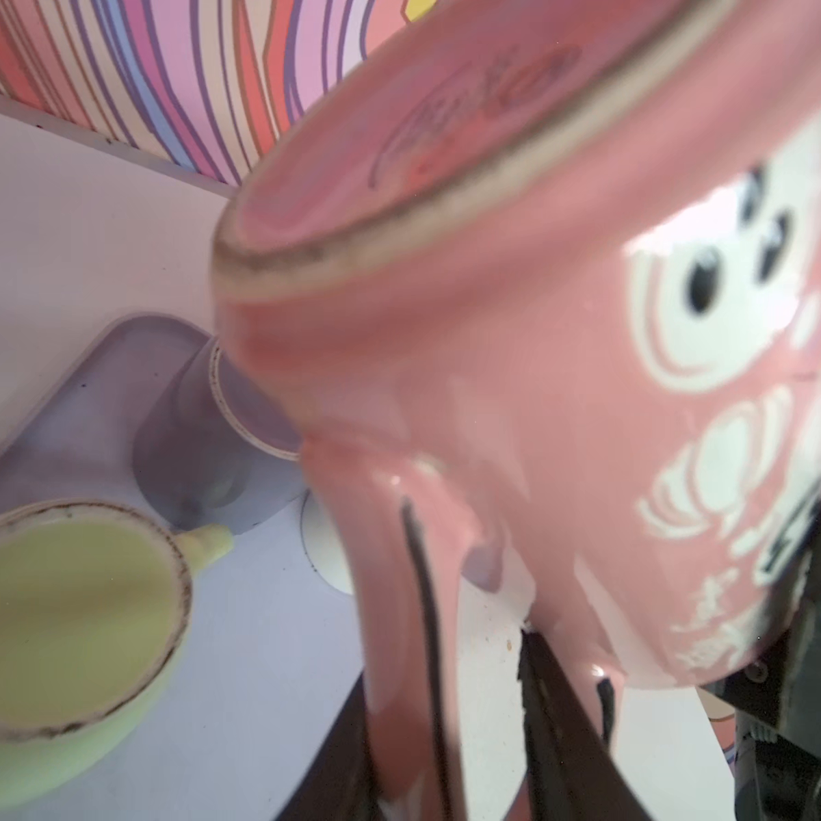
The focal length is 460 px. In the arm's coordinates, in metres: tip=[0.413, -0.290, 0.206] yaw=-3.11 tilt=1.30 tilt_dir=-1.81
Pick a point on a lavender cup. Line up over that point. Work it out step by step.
Lavender cup: at (217, 419)
Going straight down, the gripper lands at: (144, 763)
Gap right in the image ≈ -0.040 m (measured in the arm's xy plane; from this camera angle, the point appears right of the landing spot)
Gap up in the image ≈ 0.102 m
Image right, in the arm's axes = (cos(yaw), sin(yaw)) = (cos(-3.11), sin(-3.11)) = (-1.000, -0.032)
Image up, in the arm's axes = (-sin(yaw), cos(yaw)) = (0.032, -1.000)
Move = gap right × image right + gap up × image up = -0.040 × (-1.000, -0.032) + 0.102 × (0.032, -1.000) = (0.043, -0.101) m
Goal = tip + move = (0.413, -0.290) + (0.043, -0.101) = (0.456, -0.391) m
Length of the move = √(0.043² + (-0.101)²) = 0.110 m
Already lined up (within 0.02 m)? 0.110 ≥ 0.02, so no
